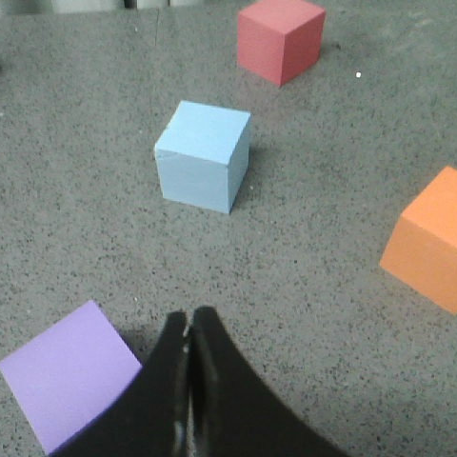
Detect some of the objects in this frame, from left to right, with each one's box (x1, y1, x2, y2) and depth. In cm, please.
1. light blue cube: [154, 101, 250, 213]; 34.9 cm
2. red cube: [238, 0, 326, 87]; 45.1 cm

